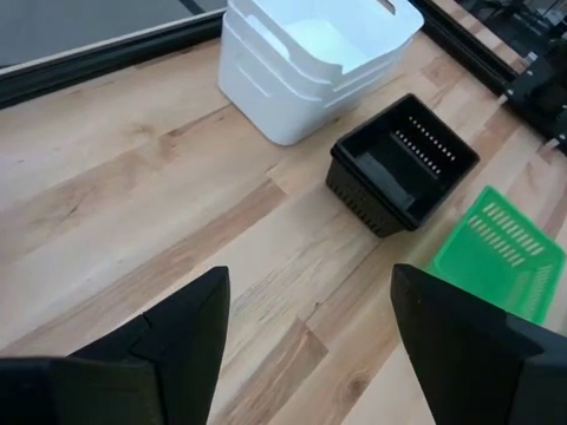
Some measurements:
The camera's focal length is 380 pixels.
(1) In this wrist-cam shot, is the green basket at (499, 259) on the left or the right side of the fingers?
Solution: right
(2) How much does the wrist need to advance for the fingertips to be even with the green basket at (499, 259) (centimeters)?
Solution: 32.0
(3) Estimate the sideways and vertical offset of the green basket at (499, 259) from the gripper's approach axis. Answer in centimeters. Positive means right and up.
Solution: [26.0, -15.0]
